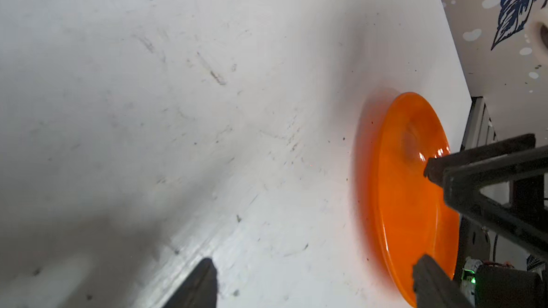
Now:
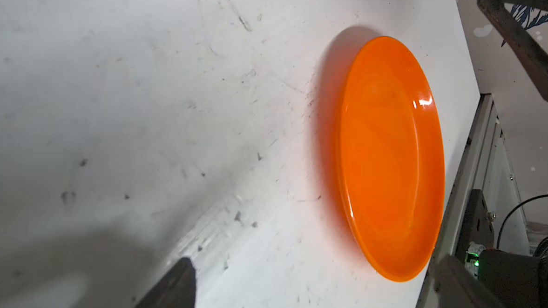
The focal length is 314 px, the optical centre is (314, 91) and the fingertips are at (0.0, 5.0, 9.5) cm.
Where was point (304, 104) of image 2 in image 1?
[287, 151]
